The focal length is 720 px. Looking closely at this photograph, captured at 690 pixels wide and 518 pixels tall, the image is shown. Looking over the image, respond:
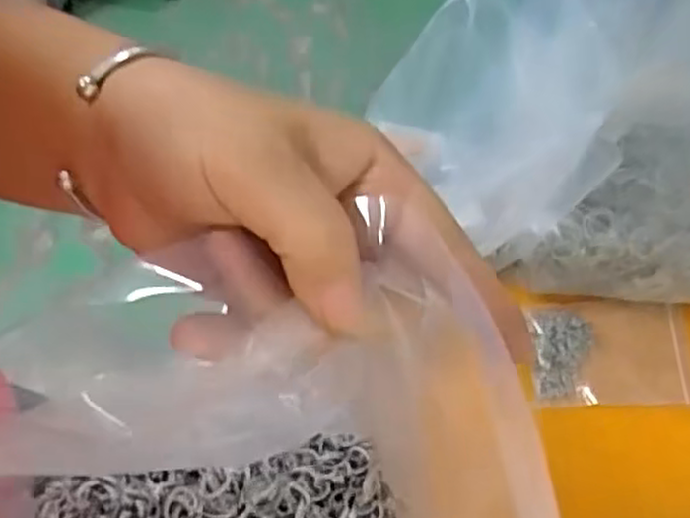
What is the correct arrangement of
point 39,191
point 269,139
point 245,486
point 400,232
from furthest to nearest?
point 245,486 → point 39,191 → point 400,232 → point 269,139

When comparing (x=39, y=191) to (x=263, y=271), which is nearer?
(x=263, y=271)

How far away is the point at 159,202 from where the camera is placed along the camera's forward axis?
0.209 m

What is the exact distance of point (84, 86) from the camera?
0.217m

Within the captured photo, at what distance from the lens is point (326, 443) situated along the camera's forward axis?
0.478 m

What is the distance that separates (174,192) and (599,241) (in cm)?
36.1

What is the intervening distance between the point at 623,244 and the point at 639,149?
65 millimetres

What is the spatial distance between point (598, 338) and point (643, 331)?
3.2 cm

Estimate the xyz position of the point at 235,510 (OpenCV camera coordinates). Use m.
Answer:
(-0.065, 0.150, 0.439)

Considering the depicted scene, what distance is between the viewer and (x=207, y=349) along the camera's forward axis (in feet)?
0.658

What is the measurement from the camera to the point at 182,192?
0.200 m

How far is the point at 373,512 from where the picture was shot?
0.466 meters

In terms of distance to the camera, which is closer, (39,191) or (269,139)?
(269,139)

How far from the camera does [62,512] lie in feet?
1.459

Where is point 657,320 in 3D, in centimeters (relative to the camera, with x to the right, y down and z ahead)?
(23.0, 4.5, 51.5)

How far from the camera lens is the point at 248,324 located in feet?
0.664

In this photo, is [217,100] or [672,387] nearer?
[217,100]

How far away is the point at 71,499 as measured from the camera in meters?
0.446

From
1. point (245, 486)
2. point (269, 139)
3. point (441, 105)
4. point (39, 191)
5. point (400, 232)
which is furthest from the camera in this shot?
point (441, 105)

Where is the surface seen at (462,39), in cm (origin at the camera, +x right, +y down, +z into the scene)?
(7.5, -13.9, 45.3)

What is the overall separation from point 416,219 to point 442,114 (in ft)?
1.020

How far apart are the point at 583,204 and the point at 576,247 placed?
30mm
